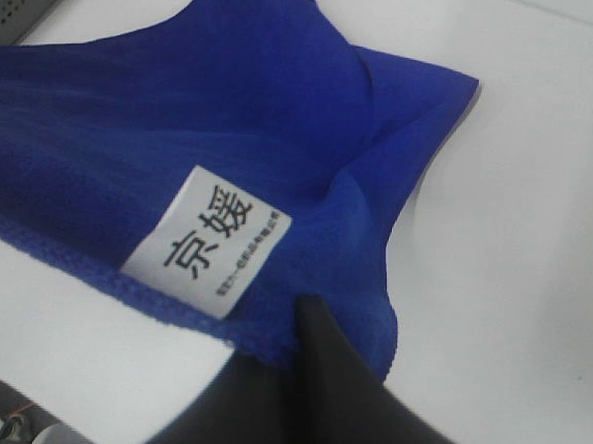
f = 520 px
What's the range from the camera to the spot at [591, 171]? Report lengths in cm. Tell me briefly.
45.0 cm from the camera.
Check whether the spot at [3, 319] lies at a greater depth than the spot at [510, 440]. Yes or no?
Yes.
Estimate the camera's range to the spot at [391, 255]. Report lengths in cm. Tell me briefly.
Close to 46.6 cm.
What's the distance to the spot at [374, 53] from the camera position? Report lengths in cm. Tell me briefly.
I'd estimate 49.9 cm.
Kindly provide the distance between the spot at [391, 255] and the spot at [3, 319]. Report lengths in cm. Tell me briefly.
They're about 38.5 cm apart.
